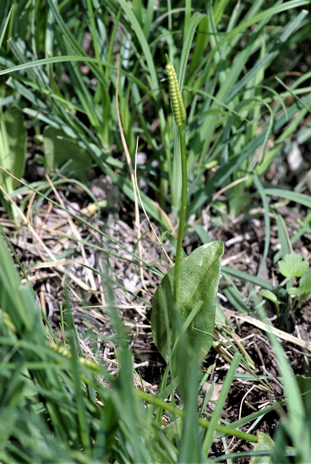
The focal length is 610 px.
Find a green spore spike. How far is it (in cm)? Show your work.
Pixel: (175, 94)
Endpoints: (166, 54), (181, 126)
Size in pixels = √((181 − 166)² + (126 − 54)²) = 74 px
True size ≈ 3.6 cm
Distance from the camera = focal length × true size / size in pixels = 610 × 3.6 / 74 = 29.7 cm
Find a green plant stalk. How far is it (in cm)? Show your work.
Pixel: (179, 123)
Endpoints: (165, 53), (175, 339)
Size in pixels = √((175 − 165)² + (339 − 53)²) = 286 px
True size ≈ 14.5 cm
Distance from the camera = focal length × true size / size in pixels = 610 × 14.5 / 286 = 30.9 cm
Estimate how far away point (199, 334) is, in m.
0.37
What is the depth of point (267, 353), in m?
0.44
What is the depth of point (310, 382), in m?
0.37
